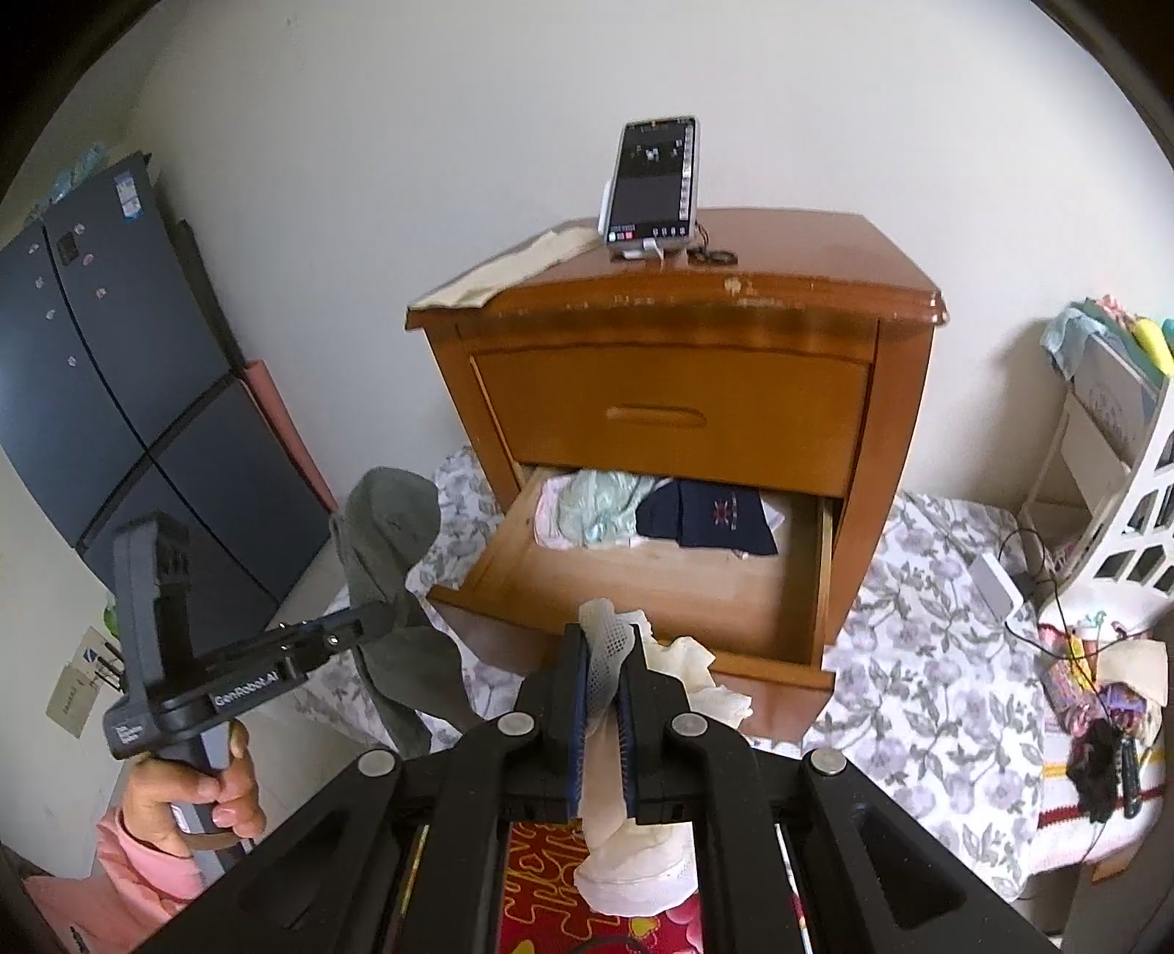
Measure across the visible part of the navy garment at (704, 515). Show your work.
Physical span ≈ 15.2 cm
Opposite edges: (637, 507), (768, 523)
Apparent span = √((768 - 637)² + (523 - 507)²) = 132 px
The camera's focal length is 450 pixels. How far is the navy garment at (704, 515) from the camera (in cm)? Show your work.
Distance from the camera = focal length · physical span / apparent span = 450 · 15.2 / 132 = 51.8 cm
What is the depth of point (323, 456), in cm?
153.8
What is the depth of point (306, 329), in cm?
104.8
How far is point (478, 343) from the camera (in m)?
0.422
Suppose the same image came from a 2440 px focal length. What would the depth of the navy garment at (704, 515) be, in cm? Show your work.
Distance from the camera = focal length · physical span / apparent span = 2440 · 15.2 / 132 = 281.0 cm
